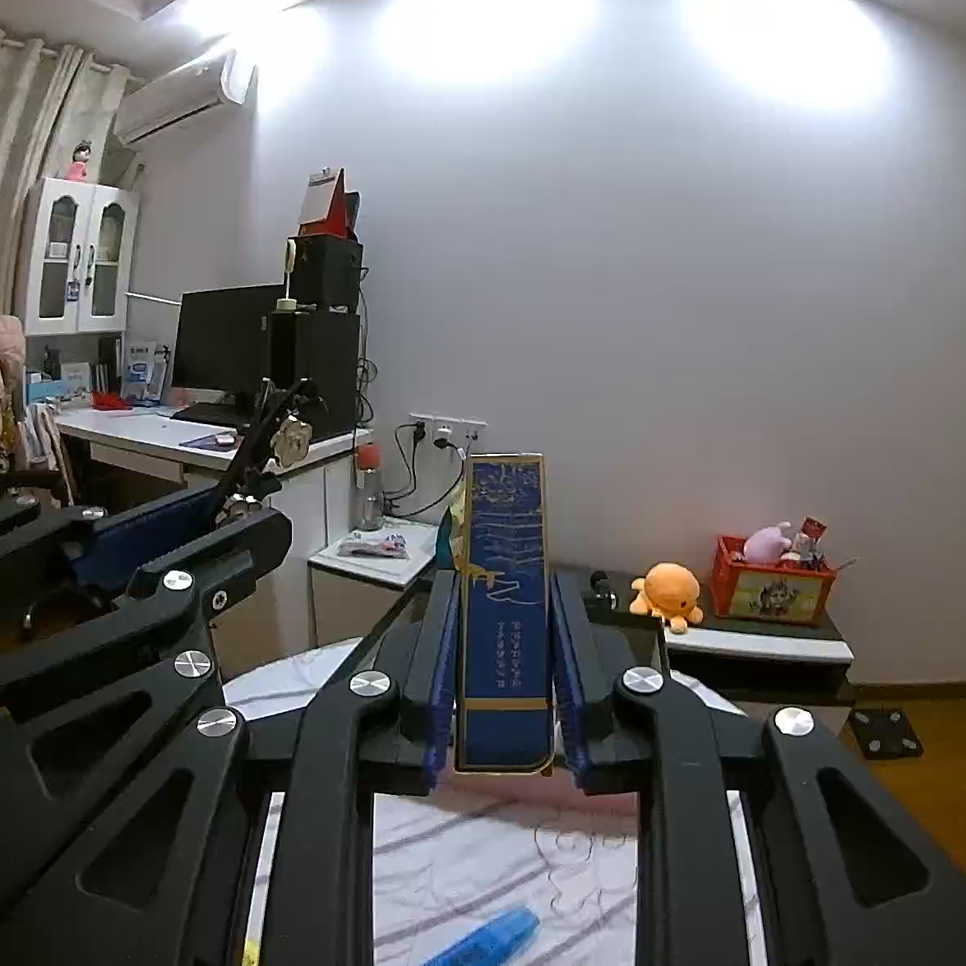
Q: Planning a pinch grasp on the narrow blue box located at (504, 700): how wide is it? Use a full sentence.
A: The narrow blue box located at (504, 700) is roughly 18 millimeters across.
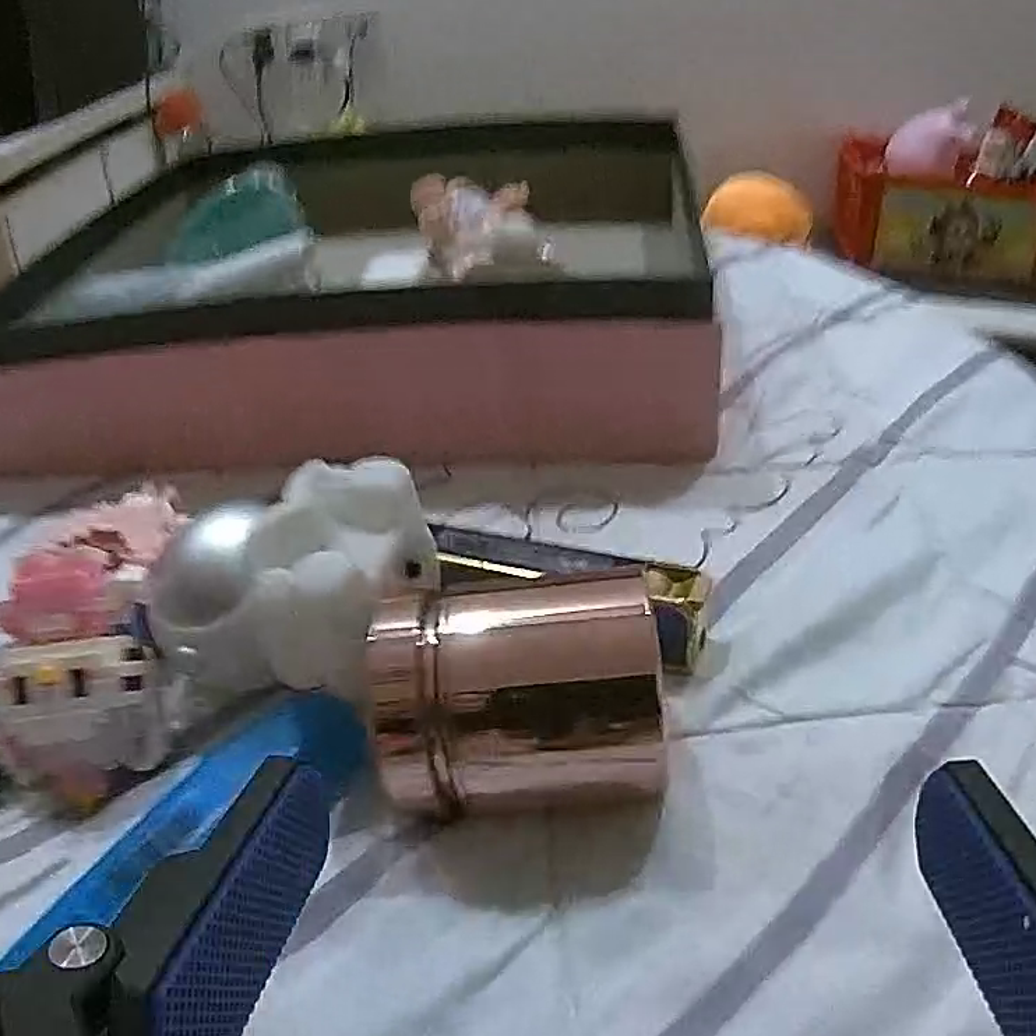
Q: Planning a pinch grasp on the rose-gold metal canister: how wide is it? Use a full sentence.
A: The rose-gold metal canister is roughly 50 millimeters across.
